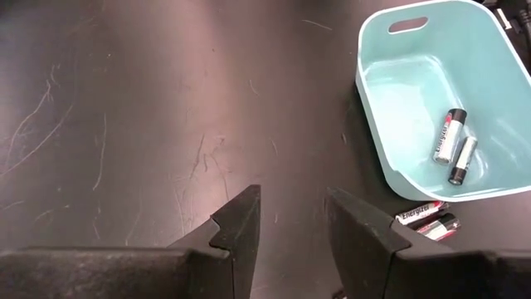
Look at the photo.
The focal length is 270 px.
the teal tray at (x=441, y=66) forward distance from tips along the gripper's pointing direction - 17.5 centimeters
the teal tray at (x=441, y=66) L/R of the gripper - right
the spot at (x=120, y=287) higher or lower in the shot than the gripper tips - lower
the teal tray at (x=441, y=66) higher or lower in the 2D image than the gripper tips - higher
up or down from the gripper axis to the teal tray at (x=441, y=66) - up
